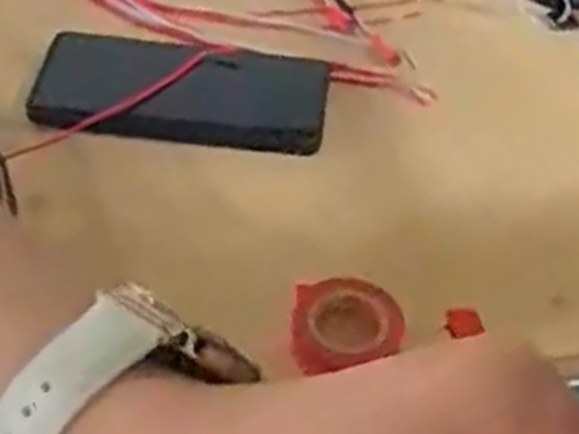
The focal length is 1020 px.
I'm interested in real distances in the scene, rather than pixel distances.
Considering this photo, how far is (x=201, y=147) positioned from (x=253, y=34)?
0.10 metres

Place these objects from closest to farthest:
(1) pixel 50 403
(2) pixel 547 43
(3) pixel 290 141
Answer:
(1) pixel 50 403 → (3) pixel 290 141 → (2) pixel 547 43

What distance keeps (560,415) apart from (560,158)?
43.2 centimetres

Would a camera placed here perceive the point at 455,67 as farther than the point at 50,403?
Yes

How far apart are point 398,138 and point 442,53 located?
92mm

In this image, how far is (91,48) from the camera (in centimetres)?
61.1

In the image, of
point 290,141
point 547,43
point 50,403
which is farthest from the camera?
point 547,43

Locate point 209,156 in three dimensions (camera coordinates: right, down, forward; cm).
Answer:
(-4.5, -3.4, 57.5)

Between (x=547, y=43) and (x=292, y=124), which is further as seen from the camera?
(x=547, y=43)

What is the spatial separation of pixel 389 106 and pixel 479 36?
3.80 inches

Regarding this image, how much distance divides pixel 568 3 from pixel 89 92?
1.051 feet

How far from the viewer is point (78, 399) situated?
0.684ft

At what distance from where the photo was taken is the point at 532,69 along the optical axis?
0.65 m

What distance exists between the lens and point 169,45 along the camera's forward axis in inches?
24.34

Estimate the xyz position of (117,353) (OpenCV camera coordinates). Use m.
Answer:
(-0.035, 0.028, 0.214)

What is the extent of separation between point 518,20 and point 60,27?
29.7 cm

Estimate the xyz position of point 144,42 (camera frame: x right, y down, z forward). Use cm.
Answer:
(-8.8, -10.6, 61.7)

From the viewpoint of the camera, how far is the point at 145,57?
1.993 ft

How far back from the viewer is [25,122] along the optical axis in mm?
586

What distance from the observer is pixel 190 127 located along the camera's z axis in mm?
582

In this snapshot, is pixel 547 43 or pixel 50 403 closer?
pixel 50 403

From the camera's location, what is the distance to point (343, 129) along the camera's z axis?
0.60 m

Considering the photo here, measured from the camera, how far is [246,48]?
2.050 feet
